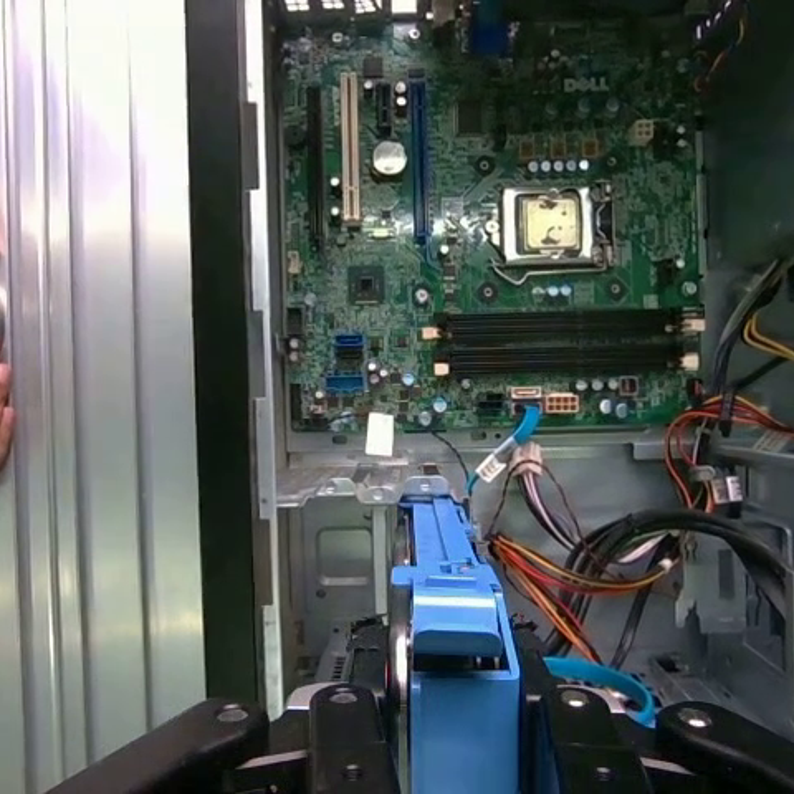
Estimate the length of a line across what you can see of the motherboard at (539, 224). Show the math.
Real size ~ 24.9 cm
Edges: (285, 228), (698, 222)
Size in the image = sqrt((698 - 285)**2 + (228 - 222)**2) = 413 px
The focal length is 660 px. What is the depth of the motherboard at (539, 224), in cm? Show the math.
Depth = focal length * real size / size in the image = 660 * 24.9 / 413 = 39.8 cm
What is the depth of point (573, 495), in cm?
40.1
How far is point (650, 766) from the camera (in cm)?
10.3
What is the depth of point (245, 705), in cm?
10.7
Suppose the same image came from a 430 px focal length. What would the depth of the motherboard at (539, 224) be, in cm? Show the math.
Depth = focal length * real size / size in the image = 430 * 24.9 / 413 = 25.9 cm
